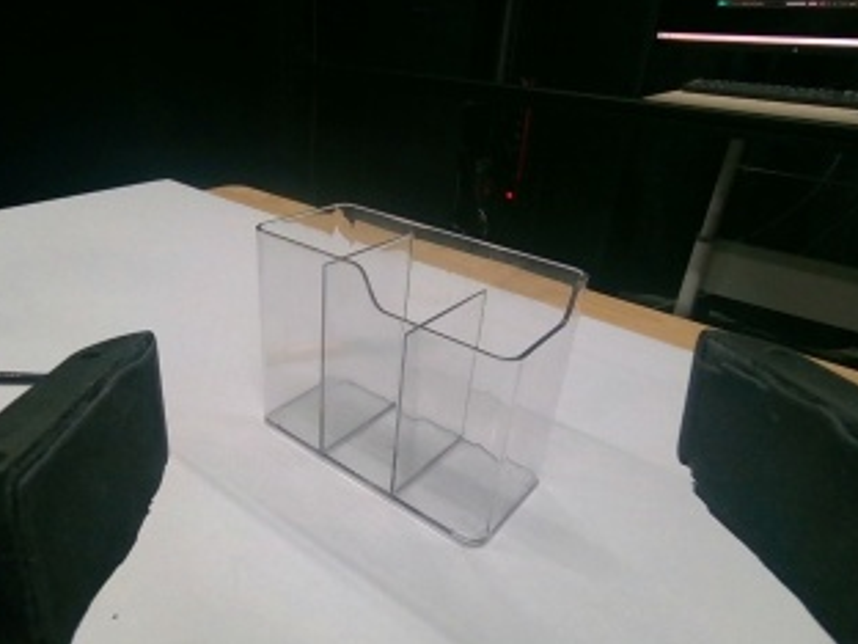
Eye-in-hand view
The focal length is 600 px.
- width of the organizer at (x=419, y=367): 13.4 cm
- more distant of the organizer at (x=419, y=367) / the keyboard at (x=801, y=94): the keyboard
